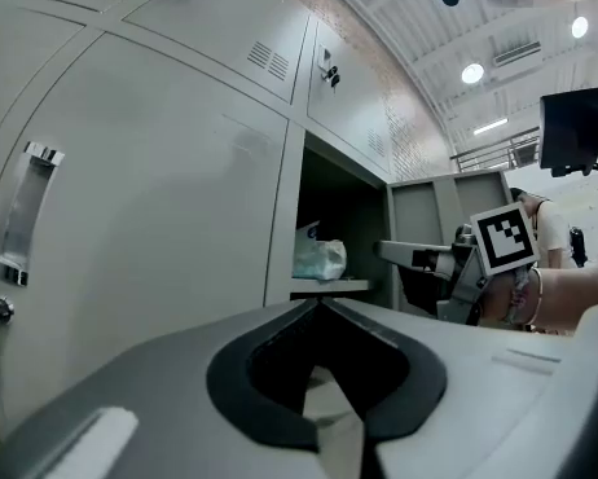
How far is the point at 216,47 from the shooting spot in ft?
0.569

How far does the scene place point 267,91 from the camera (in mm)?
220

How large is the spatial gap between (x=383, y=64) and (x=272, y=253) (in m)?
3.241

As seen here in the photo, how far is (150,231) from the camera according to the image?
14.0 cm

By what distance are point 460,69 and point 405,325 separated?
6177 mm

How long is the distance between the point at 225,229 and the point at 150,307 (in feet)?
0.300

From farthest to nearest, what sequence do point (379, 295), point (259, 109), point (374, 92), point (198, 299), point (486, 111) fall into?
point (486, 111) → point (374, 92) → point (379, 295) → point (259, 109) → point (198, 299)

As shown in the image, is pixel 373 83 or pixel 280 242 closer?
pixel 280 242

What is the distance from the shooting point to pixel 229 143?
186 millimetres

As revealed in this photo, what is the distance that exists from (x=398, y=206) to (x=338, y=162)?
17.6 centimetres

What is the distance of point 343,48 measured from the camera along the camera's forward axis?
0.390 m

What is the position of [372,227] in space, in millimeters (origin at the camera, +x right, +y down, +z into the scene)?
(166, -26, 426)

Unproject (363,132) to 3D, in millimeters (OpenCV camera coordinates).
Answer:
(137, -228, 365)

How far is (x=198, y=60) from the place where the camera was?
0.160m

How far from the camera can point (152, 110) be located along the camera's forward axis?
0.136 meters

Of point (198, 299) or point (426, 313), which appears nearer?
point (198, 299)

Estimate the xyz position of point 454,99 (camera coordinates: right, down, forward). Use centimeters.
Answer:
(442.2, -386.0, 364.3)

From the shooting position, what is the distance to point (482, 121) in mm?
3473

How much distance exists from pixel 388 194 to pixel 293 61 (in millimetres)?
331

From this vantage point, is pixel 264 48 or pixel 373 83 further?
pixel 373 83

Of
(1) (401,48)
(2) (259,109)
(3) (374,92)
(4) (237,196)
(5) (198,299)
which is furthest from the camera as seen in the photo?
(1) (401,48)

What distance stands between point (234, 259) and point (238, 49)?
0.927 feet

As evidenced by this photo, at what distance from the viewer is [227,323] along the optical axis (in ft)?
0.285
